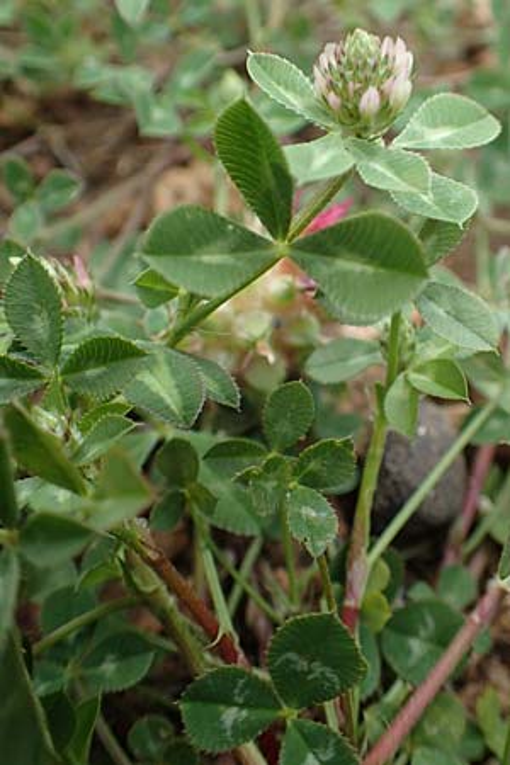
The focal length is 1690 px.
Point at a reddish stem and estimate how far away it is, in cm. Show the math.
Position in the image: (191, 602)
Edges: (143, 544), (242, 663)
Apparent size = √((242 − 143)² + (663 − 544)²) = 155 px
Physical size ≈ 1.8 cm
Depth = focal length × physical size / apparent size = 1690 × 1.8 / 155 = 19.6 cm
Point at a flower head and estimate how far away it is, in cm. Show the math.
Position in the image: (364, 80)
Edges: (364, 31), (364, 136)
Apparent size = 136 − 31 = 105 px
Physical size ≈ 1.2 cm
Depth = focal length × physical size / apparent size = 1690 × 1.2 / 105 = 19.3 cm
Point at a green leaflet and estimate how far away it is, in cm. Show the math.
Position in the image: (255, 165)
Edges: (230, 106), (286, 233)
Apparent size = √((286 − 230)² + (233 − 106)²) = 139 px
Physical size ≈ 1.5 cm
Depth = focal length × physical size / apparent size = 1690 × 1.5 / 139 = 18.2 cm
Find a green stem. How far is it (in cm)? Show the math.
Position in the image: (366, 492)
Edges: (349, 628), (396, 315)
Apparent size = √((396 − 349)² + (628 − 315)²) = 317 px
Physical size ≈ 4.0 cm
Depth = focal length × physical size / apparent size = 1690 × 4.0 / 317 = 21.3 cm
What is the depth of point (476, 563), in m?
0.248
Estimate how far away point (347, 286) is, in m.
0.177
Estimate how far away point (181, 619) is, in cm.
20.4
